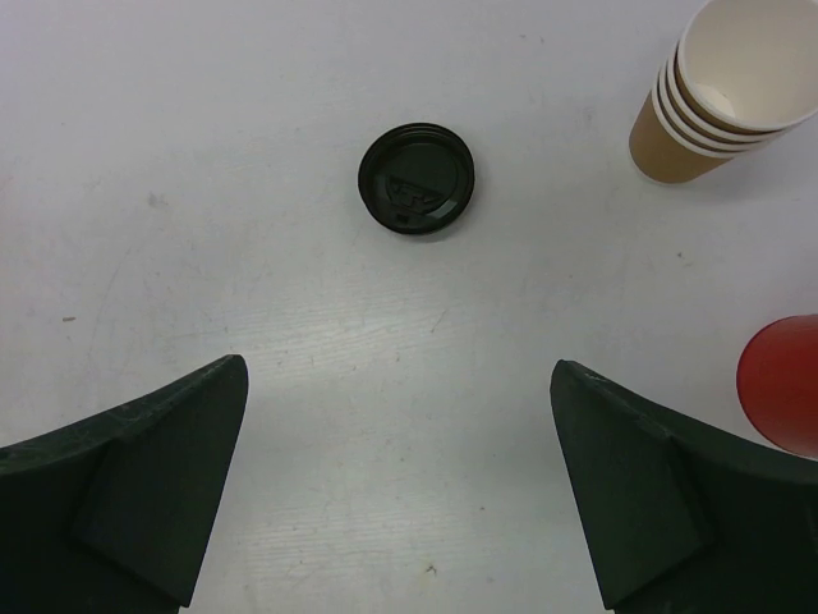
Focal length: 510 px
Is the top cup at <748, 51> to the right of the black lid or to the left of it, in the image? Answer in JSON. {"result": "right"}
Given that the black lid won't move, must the kraft cup at <662, 154> go left or right to reach it? Answer in JSON. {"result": "left"}
So the gripper opens to 2 inches. Is the black lid too wide for it? Answer in JSON. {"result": true}
To place the kraft cup at <662, 154> at the top cup at <748, 51>, would a person move it down or up in the picture? Answer in JSON. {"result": "up"}
